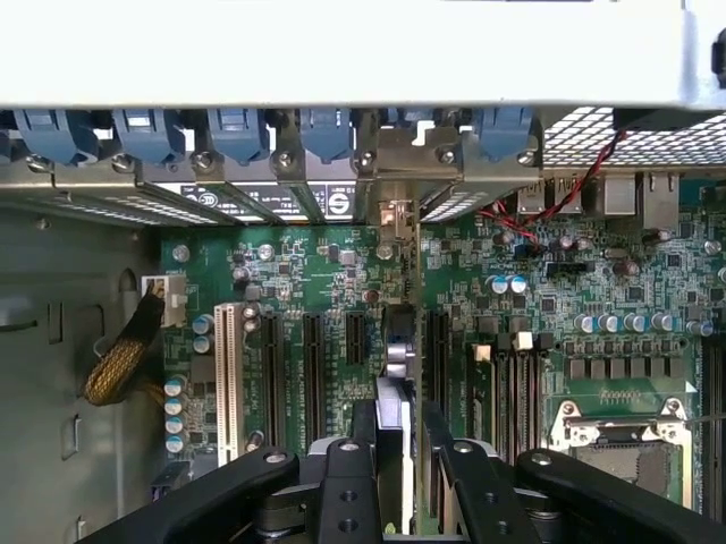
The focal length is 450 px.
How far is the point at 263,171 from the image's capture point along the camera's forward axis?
0.113 m

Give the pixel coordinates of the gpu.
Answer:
[397, 398]

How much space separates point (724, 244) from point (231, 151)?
25.1cm

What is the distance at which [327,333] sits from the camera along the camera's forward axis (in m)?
0.222

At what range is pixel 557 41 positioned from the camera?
0.232ft

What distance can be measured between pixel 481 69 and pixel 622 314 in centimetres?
20.0

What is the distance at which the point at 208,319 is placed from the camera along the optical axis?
0.712 feet

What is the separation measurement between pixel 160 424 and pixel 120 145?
164 mm

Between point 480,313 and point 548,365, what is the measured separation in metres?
0.044

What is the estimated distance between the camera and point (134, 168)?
0.111 meters

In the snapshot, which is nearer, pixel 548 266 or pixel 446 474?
pixel 446 474

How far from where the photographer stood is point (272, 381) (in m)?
0.219

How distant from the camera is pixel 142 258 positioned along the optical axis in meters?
0.215

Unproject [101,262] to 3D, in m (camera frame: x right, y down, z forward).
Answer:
(-0.106, -0.006, 0.181)

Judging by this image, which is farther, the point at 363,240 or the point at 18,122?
the point at 363,240

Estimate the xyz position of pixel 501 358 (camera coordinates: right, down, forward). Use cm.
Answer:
(6.8, 4.0, 21.8)

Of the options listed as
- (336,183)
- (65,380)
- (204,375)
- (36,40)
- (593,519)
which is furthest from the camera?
(204,375)

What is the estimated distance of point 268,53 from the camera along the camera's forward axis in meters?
0.069
